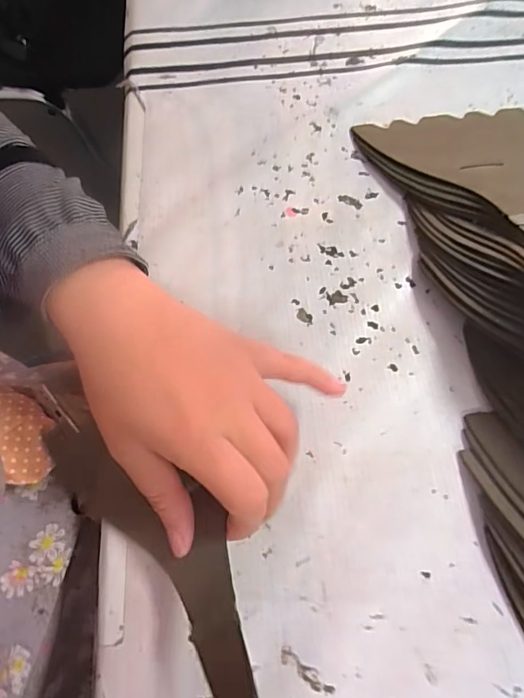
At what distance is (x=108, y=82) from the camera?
32.11 inches

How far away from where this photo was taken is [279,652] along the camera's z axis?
0.889 ft

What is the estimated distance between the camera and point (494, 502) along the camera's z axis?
0.965 ft

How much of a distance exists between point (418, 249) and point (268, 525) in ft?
0.675

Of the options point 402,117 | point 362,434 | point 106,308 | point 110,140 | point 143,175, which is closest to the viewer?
point 106,308

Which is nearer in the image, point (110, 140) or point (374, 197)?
point (374, 197)

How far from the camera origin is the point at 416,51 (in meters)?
0.413

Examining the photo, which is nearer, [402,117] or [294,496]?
[294,496]

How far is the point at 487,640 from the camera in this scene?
0.281 m

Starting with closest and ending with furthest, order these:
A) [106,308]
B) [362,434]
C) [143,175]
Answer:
[106,308] < [362,434] < [143,175]

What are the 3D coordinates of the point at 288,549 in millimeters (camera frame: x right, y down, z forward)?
(10, 102, 285)

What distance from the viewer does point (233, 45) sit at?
40.8cm

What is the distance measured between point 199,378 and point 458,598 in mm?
174

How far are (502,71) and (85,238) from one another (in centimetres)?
40.7

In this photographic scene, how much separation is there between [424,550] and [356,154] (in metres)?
0.273

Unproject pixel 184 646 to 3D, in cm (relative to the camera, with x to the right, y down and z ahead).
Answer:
(-4.2, 14.4, 26.8)

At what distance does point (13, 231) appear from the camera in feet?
0.773

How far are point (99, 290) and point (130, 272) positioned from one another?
2.4 centimetres

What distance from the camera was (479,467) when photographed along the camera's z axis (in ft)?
0.988

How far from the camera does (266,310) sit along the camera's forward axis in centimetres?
32.5

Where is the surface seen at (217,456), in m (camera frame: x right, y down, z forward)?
(-0.022, 0.045, 0.226)

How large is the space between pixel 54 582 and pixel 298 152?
336 millimetres

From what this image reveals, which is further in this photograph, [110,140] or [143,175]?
[110,140]
